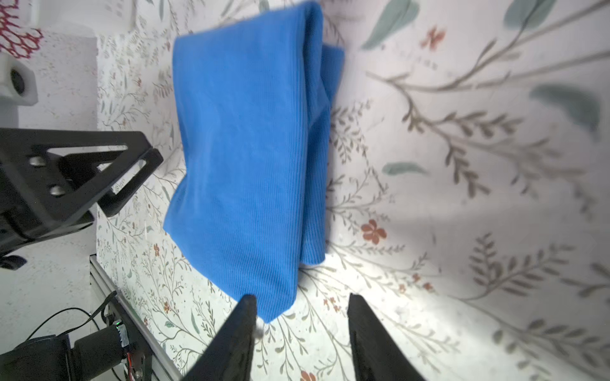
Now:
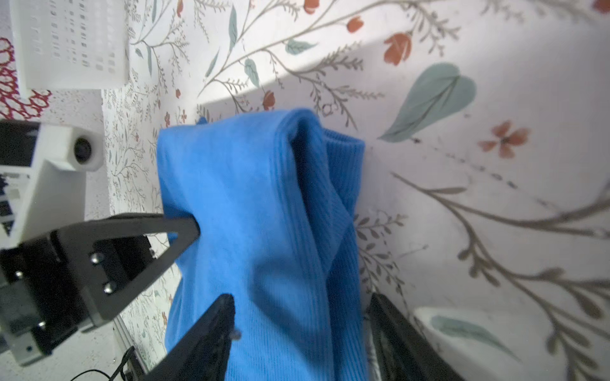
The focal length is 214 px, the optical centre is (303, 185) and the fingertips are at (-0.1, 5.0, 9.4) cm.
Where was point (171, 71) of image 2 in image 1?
[185, 15]
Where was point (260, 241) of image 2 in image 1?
[267, 106]
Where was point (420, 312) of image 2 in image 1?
[376, 165]
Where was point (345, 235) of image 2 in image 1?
[323, 112]
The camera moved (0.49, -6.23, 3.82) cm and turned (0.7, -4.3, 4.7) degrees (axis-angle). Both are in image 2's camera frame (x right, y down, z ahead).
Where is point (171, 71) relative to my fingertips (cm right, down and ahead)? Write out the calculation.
Match in image 1: (185, 15)
Lens distortion: small, but non-square pixels can throw off triangulation
Depth by eye ≈ 23.0 cm
Right of the camera ≈ -14.3 cm
Down from the camera ≈ -11.5 cm
Offset = (right, down, depth) − fingertips = (-14.3, -11.5, 23.0) − (-0.1, 5.0, 9.4) = (-14.2, -16.5, 13.6) cm
Between the fingers? no
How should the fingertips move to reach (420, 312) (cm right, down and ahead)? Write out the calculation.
Match in image 1: (376, 165)
Lens distortion: small
Corrected for the turn = (376, 165) rotated by (-0.7, 4.3, -4.7) degrees = (392, 160)
Disparity in y = 160 − 312 = -152 px
Pixels from centre = 160 − 185 = -25 px
Depth = (focal length × move down − pixels from centre × move ahead) ÷ disparity = (214 × (-6.23) − (-25) × 3.82) ÷ (-152) = (-1333.22 − (-95.5)) ÷ (-152) = -1237.72 ÷ (-152) = 8.1 cm
Right of the camera ≈ 4.4 cm
Down from the camera ≈ 4.5 cm
Offset = (right, down, depth) − fingertips = (4.4, 4.5, 8.1) − (-0.1, 5.0, 9.4) = (4.5, -0.5, -1.3) cm
Between the fingers? maybe
